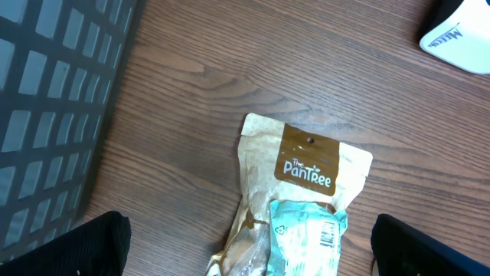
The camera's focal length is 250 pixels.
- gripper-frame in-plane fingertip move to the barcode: 78 millimetres right / 117 millimetres down
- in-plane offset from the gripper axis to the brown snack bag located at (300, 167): 57 millimetres right / 68 millimetres down
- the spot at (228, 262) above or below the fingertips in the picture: below
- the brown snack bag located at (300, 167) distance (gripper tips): 173 millimetres
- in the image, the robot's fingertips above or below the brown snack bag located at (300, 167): below
